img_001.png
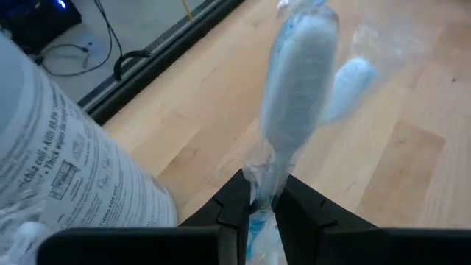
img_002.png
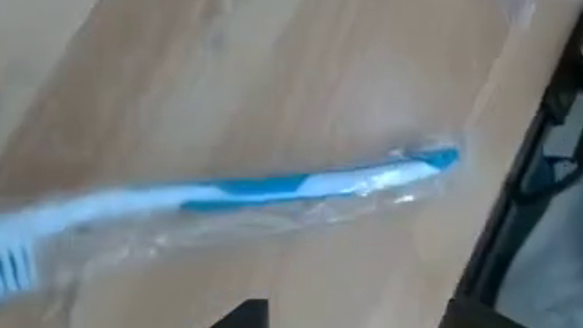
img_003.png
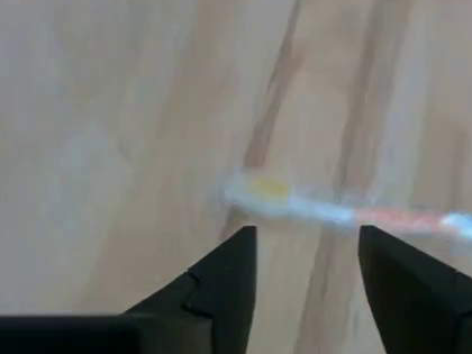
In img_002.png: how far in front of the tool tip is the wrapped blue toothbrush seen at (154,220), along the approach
That'd be 4.9 centimetres.
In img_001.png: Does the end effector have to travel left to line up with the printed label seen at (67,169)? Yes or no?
yes
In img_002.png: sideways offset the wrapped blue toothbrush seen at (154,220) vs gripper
Probably 4.9 centimetres left.
